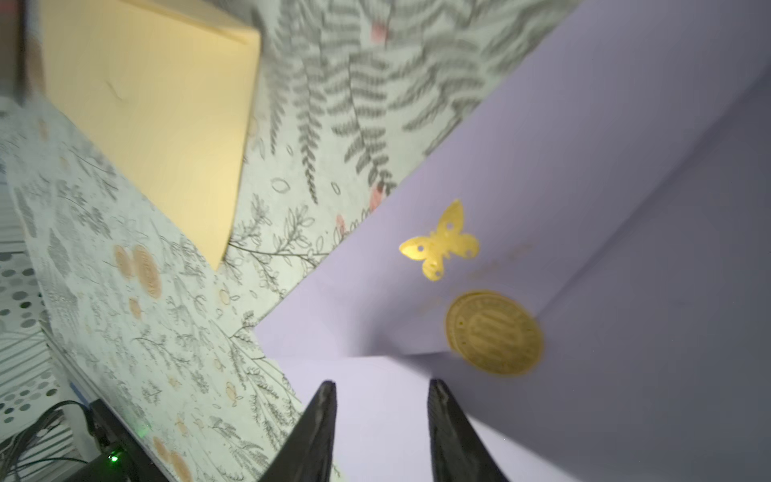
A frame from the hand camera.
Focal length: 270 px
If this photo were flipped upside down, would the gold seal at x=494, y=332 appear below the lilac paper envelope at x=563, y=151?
no
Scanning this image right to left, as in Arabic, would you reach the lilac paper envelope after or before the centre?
before
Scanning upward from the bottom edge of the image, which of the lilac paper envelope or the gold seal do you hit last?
the lilac paper envelope
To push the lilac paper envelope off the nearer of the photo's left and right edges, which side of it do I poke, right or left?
left
